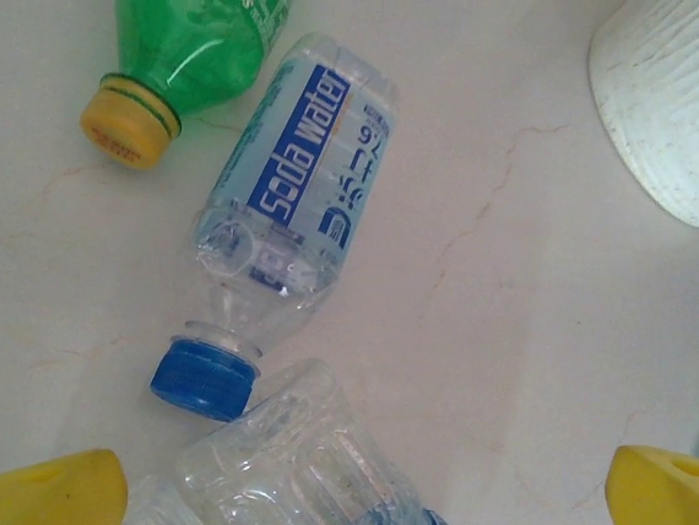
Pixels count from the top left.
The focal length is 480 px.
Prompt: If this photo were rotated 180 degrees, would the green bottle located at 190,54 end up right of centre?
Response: yes

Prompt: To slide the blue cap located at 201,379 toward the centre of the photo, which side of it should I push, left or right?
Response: left

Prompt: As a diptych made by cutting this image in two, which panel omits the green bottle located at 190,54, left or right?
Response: right

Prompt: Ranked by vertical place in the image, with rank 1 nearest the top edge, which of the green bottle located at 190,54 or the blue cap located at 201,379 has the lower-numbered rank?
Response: the green bottle

